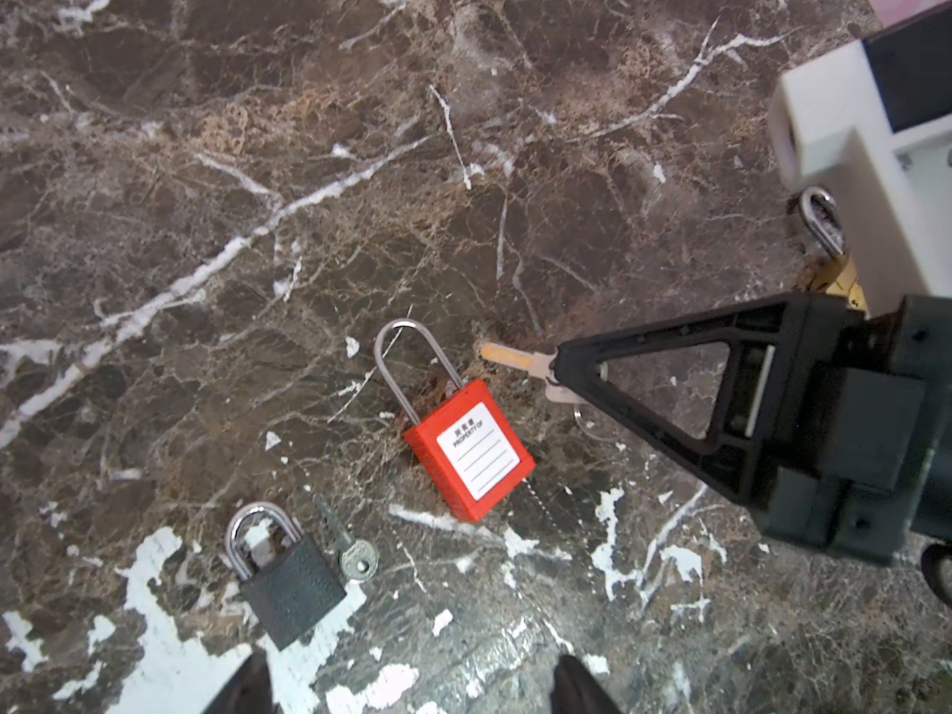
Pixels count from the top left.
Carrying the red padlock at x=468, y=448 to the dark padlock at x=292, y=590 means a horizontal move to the left in the frame.
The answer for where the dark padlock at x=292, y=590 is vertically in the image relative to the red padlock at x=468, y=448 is down.
